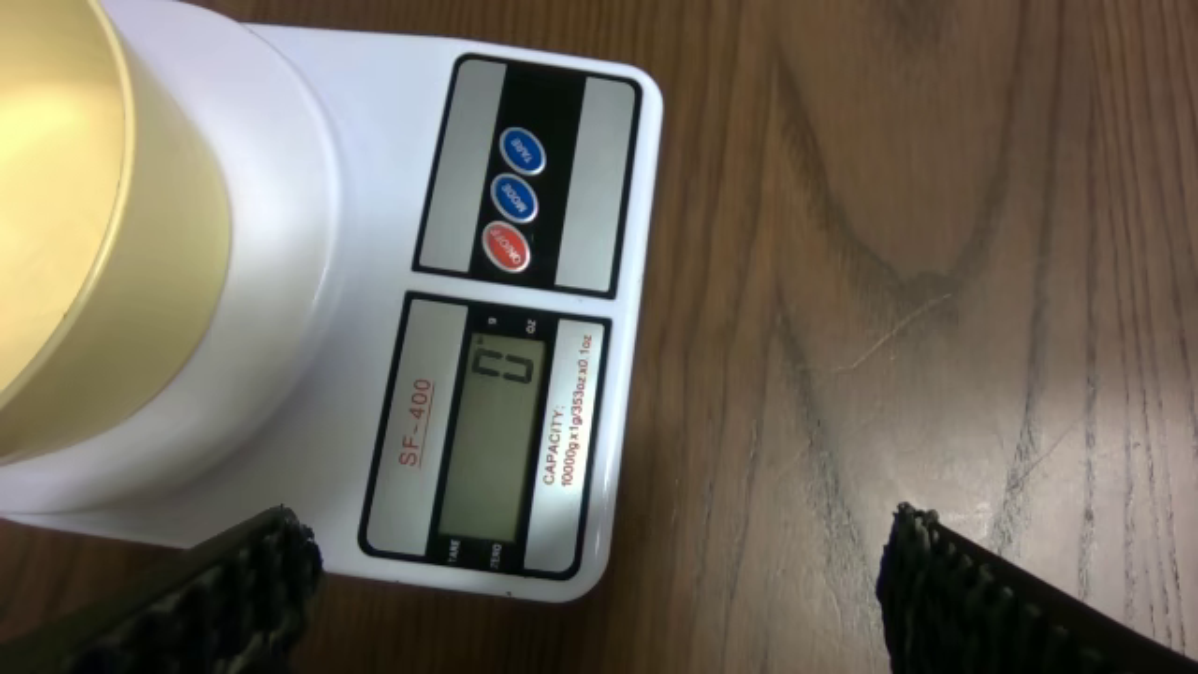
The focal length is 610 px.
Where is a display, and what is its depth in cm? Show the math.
Pixel: (500, 382)
Opposite edges: (476, 538), (508, 338)
Apparent span = sqrt((508 - 476)^2 + (538 - 338)^2) = 203 px
Actual span: about 5.2 cm
Distance = focal length * actual span / apparent span = 610 * 5.2 / 203 = 15.6 cm
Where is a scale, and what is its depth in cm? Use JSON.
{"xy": [394, 399], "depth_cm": 15.9}
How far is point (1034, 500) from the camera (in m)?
0.16
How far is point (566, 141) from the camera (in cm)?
17.5
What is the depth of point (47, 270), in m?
0.16
